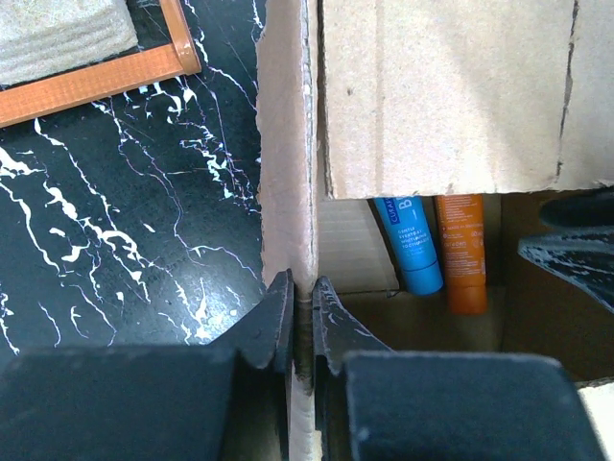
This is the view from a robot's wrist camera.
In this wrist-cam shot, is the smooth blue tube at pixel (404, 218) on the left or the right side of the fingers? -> Right!
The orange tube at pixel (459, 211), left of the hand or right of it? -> Right.
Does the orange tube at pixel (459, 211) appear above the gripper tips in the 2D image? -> Yes.
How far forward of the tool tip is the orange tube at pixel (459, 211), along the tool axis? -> Still 116mm.
